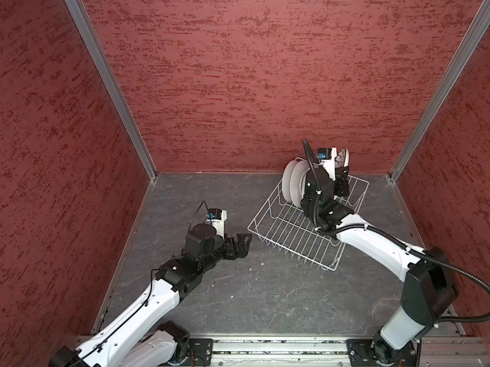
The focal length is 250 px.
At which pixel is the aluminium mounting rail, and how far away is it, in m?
(438, 352), 0.774 m
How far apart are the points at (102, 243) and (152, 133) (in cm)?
50.7
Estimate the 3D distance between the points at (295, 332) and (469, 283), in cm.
58.8
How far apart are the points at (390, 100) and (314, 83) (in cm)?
32.3
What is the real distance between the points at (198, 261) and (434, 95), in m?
1.04
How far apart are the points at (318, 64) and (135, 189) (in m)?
0.90
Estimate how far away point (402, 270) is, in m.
0.49
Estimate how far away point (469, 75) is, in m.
0.85
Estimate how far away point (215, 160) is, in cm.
123.1
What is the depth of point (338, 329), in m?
0.80
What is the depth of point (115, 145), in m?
0.97
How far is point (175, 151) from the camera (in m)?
1.19
